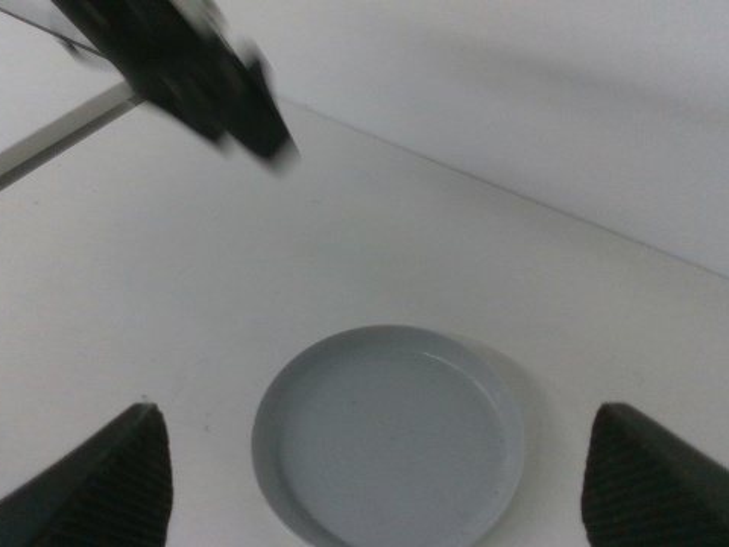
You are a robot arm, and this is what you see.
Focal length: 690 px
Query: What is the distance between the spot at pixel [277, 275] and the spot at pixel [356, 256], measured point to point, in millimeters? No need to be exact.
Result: Close to 73 millimeters.
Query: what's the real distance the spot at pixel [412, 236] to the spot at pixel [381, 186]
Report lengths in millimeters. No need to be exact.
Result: I get 75 millimeters.
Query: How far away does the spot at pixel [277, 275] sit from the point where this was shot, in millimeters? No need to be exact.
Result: The camera is 602 millimeters from the spot at pixel [277, 275].
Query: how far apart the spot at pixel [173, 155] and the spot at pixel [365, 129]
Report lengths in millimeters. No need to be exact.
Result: About 208 millimeters, straight-line.
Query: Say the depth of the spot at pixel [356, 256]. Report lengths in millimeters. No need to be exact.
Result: It's about 615 millimeters away.
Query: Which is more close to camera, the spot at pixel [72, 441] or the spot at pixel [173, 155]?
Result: It's the spot at pixel [72, 441].
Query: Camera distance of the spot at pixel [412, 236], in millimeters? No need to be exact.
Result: About 628 millimeters from the camera.
